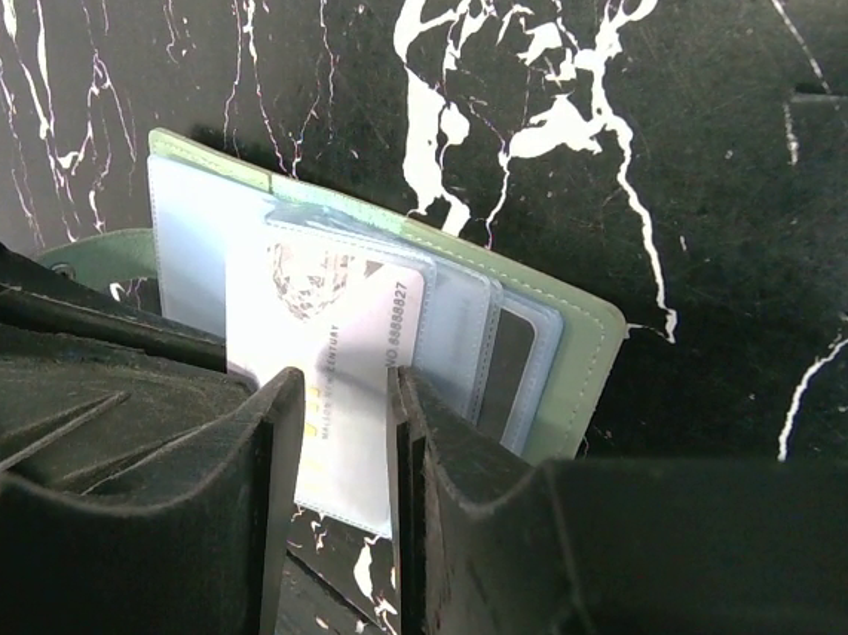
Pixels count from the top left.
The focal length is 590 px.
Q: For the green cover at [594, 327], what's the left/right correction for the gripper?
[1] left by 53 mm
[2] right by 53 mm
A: [2] right by 53 mm
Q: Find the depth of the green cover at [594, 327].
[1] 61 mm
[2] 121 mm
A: [2] 121 mm
